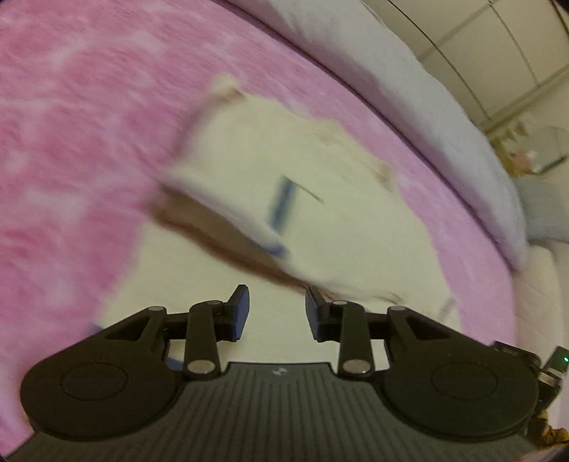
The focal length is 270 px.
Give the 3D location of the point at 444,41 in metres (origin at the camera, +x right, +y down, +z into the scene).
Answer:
(1.097, -1.252, 1.156)

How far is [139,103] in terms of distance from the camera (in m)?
0.250

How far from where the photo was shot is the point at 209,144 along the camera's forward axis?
28.2 centimetres

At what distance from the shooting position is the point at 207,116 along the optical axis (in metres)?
0.296

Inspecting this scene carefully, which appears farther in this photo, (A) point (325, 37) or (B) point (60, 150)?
(A) point (325, 37)

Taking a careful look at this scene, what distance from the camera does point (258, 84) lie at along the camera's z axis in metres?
0.372

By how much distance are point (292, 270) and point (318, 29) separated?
51.0cm

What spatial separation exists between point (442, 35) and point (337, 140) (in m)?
1.650

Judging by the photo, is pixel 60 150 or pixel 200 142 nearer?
pixel 60 150

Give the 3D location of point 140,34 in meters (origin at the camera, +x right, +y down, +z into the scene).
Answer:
(-0.212, -0.301, 0.283)

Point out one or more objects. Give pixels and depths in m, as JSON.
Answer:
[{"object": "pink bedspread", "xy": [71, 142], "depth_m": 0.192}, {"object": "cream garment", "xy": [356, 220], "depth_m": 0.370}, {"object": "grey duvet", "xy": [409, 92], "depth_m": 0.535}]

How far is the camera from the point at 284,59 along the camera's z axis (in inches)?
17.59

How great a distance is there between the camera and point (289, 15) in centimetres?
42.6

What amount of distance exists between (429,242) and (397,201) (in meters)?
0.117

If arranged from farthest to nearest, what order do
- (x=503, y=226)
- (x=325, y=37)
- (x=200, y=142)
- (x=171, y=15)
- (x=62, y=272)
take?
(x=503, y=226), (x=325, y=37), (x=171, y=15), (x=200, y=142), (x=62, y=272)

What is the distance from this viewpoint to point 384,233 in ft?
1.305

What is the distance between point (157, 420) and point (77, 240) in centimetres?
19.6

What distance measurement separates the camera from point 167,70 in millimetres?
289
